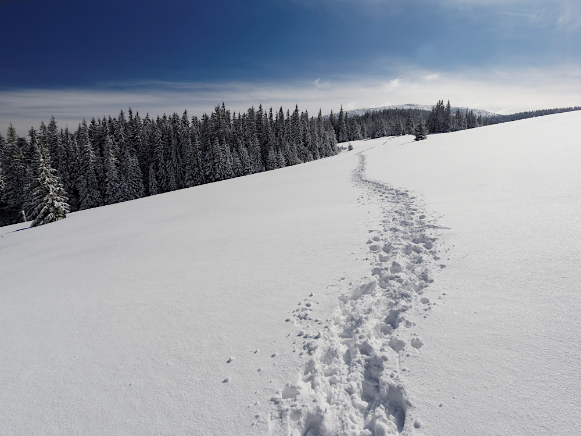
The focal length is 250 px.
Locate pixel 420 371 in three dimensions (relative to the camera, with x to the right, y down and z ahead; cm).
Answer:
(167, 197, 327)

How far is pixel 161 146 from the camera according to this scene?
51406 mm

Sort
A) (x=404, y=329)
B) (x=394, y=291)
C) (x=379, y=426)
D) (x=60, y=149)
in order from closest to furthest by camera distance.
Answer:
(x=379, y=426), (x=404, y=329), (x=394, y=291), (x=60, y=149)

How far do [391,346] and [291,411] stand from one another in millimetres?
1721

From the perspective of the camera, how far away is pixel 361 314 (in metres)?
4.54

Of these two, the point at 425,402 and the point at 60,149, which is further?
the point at 60,149

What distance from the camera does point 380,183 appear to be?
47.9 feet

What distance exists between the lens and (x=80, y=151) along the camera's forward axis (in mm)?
44812

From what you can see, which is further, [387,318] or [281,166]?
[281,166]

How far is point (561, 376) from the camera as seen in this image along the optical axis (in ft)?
9.30

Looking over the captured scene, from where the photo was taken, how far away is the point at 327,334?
4.16m

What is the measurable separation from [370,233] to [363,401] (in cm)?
516

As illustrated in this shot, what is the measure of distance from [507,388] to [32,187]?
142ft

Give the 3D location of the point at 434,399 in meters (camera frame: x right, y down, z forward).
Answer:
(1.65, 2.08, 2.92)

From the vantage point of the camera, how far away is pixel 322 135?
221 ft

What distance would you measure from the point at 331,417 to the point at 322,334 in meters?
1.25

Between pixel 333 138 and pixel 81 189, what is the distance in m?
56.9

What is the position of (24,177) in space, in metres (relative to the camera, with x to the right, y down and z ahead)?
(-41.73, -6.43, 39.94)

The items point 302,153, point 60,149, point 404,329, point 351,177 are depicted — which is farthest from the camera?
point 302,153

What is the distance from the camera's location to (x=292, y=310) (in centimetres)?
480

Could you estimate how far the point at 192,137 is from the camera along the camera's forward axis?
5122 cm

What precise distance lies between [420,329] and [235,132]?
56.4m
